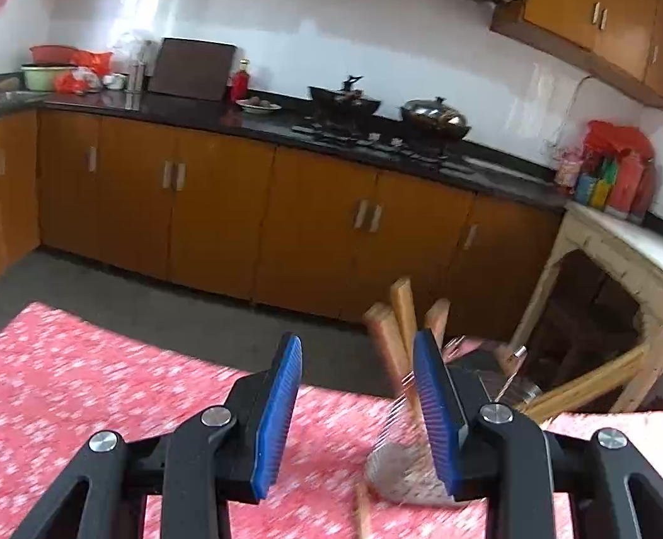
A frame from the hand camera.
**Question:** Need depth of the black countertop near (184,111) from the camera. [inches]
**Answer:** It's about 54.6 inches away.

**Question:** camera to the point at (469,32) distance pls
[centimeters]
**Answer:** Estimated at 155.5 centimeters.

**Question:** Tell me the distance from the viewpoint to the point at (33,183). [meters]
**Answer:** Approximately 1.356 meters.

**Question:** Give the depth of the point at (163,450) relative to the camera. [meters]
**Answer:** About 0.077 meters.

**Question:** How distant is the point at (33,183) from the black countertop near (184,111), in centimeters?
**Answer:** Somewhere around 81.9 centimeters.

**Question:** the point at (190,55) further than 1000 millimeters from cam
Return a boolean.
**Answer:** true

